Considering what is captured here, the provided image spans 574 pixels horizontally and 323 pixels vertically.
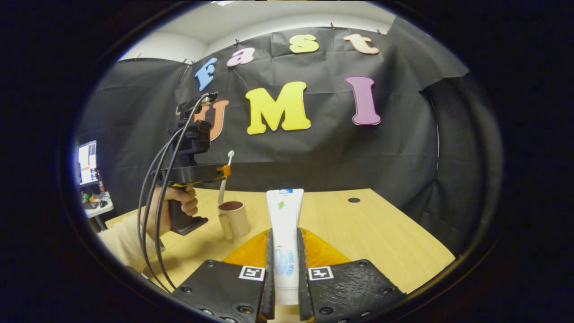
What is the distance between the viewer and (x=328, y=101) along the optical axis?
0.636m

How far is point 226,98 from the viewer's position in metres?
0.810

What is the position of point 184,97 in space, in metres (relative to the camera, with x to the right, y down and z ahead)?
(-0.964, -0.713, 0.913)

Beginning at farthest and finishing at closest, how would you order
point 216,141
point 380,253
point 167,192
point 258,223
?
point 216,141
point 258,223
point 380,253
point 167,192

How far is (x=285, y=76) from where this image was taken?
70.2 cm

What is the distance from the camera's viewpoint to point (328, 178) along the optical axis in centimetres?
69.6

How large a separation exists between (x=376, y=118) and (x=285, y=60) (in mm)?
685

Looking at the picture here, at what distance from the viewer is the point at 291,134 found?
719 millimetres

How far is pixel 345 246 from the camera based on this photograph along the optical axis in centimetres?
26.9

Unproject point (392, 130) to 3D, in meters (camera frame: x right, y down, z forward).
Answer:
(0.504, -0.192, 0.547)

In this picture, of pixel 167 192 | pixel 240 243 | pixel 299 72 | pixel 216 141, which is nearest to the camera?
pixel 167 192

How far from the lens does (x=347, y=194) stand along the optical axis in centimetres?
60.9

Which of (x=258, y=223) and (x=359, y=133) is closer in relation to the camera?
(x=258, y=223)

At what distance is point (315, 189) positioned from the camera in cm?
71.9

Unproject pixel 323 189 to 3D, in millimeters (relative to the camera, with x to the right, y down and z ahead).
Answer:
(181, 144, 711)

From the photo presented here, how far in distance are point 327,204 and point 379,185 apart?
328mm

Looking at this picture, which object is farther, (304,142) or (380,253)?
(304,142)

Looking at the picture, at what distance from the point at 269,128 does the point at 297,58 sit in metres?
0.566

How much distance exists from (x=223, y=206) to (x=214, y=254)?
0.508ft

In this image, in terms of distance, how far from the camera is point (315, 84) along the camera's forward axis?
25.68 inches

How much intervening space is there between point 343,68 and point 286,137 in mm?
565

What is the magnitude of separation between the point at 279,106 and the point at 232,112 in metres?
0.314

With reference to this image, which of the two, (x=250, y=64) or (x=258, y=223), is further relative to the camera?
(x=250, y=64)
